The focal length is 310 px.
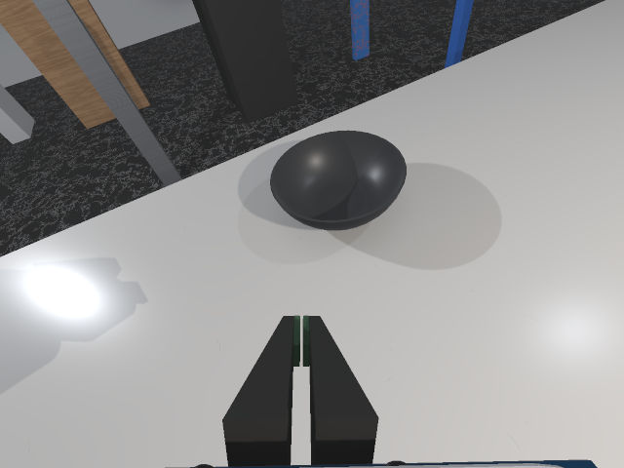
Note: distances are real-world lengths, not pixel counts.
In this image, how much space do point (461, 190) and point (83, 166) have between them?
260.7cm

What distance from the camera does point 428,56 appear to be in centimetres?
241.5

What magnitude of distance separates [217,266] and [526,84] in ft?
1.863

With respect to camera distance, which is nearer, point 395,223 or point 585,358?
point 585,358

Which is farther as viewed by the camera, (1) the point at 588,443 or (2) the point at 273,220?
(2) the point at 273,220

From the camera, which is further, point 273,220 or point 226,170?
point 226,170

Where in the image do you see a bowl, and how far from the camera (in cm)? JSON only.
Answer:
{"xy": [338, 179], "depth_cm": 42.9}

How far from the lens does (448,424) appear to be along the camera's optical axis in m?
0.243

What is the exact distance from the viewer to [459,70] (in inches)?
22.33

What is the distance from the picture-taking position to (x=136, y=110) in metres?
1.499

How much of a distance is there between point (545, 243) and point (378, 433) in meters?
0.259

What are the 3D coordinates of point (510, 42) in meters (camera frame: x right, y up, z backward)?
(0.390, 0.377, -0.603)

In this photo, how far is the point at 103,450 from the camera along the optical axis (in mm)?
269

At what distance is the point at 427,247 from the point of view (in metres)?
0.346

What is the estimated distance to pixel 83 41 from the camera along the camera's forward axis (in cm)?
124.8

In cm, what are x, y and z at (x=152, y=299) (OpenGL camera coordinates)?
(-18.7, -7.7, -35.9)

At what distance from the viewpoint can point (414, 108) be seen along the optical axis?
20.27 inches

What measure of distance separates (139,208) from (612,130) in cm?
67.7
